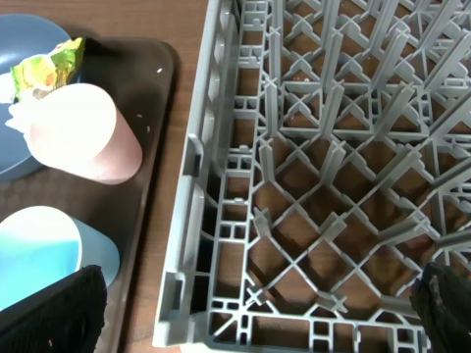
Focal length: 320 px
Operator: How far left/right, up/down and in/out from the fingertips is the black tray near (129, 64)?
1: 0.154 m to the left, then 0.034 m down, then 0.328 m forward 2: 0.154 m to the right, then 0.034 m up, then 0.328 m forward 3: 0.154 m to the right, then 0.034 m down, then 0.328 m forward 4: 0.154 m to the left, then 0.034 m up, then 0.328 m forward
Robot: 4
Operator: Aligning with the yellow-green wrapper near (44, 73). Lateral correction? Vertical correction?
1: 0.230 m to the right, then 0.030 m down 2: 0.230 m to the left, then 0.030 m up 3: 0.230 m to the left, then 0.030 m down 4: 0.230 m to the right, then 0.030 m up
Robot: 2
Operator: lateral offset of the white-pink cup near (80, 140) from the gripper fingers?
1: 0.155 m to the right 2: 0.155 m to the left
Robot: 2
